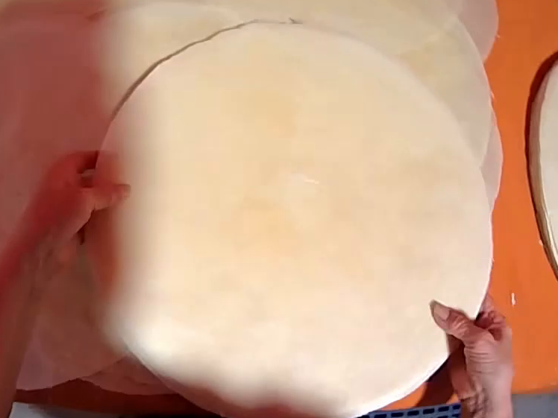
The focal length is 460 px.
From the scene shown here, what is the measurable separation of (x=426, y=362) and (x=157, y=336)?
10.10 inches

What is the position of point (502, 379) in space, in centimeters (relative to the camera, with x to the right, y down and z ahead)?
(20.8, 14.3, 35.7)

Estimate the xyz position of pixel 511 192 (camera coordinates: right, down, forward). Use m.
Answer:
(0.280, -0.025, 0.497)

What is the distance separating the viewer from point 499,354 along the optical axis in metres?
0.366

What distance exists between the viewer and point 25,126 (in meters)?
0.391

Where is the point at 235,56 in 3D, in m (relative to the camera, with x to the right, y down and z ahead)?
(-0.039, -0.153, 0.440)

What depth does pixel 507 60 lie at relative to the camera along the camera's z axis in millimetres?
517

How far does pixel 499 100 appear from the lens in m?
0.504

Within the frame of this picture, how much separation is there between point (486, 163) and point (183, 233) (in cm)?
33.7

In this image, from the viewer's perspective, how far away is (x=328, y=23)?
475 mm

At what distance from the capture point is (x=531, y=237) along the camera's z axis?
49.5cm

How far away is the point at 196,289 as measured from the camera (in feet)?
1.256

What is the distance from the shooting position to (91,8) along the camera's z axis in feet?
1.392

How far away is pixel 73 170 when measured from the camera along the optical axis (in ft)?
1.141
